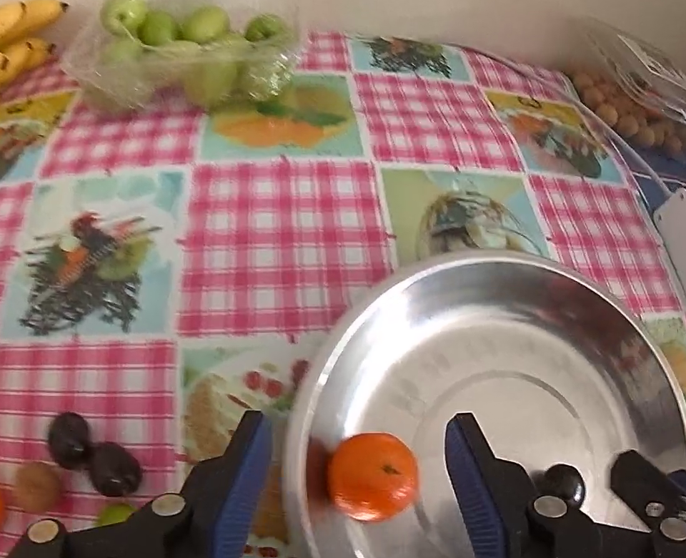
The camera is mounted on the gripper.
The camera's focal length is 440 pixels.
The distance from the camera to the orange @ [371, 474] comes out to 167 mm.
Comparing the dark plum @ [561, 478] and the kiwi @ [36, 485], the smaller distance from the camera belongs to the kiwi.
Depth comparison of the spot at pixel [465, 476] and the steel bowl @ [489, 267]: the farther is the steel bowl @ [489, 267].
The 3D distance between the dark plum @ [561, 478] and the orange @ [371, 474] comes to 102 mm.
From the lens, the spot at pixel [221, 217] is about 264 mm away.
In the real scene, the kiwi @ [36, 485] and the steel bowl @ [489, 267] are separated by 260 mm, point to point.
